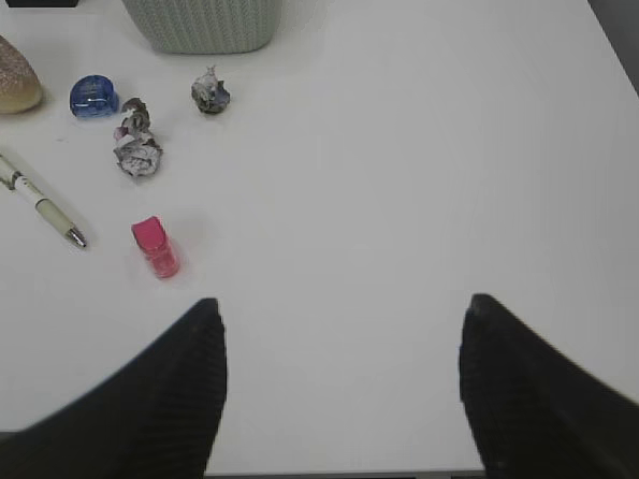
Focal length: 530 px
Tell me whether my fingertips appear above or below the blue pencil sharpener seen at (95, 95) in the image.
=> In the image, the fingertips are below the blue pencil sharpener seen at (95, 95).
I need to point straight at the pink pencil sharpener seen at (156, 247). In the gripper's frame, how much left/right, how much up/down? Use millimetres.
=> The sideways and vertical offset from the gripper's axis to the pink pencil sharpener seen at (156, 247) is 117 millimetres left and 98 millimetres down.
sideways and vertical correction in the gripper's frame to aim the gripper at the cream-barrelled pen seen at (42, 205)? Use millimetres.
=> To line the gripper up with the cream-barrelled pen seen at (42, 205) in its own frame, it should move 217 millimetres left and 93 millimetres down.
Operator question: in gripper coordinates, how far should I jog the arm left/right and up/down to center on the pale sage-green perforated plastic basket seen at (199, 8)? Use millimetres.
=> To center the pale sage-green perforated plastic basket seen at (199, 8) on the tool axis, the gripper moves 117 millimetres left and 35 millimetres up.
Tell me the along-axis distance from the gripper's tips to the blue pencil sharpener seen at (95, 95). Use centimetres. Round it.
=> Approx. 36 centimetres.
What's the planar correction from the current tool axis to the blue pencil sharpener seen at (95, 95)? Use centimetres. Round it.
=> Aligning the claw with the blue pencil sharpener seen at (95, 95) in the gripper's frame takes 21 centimetres left and 3 centimetres down.
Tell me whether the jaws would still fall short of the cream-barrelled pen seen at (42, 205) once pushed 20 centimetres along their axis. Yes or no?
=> Yes
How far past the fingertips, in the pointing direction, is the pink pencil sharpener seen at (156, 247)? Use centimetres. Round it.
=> That'd be 21 centimetres.
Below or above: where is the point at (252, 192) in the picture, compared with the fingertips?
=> The point at (252, 192) appears above the fingertips in the picture.
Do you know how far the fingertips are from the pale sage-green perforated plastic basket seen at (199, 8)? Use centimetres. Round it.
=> Approximately 42 centimetres.
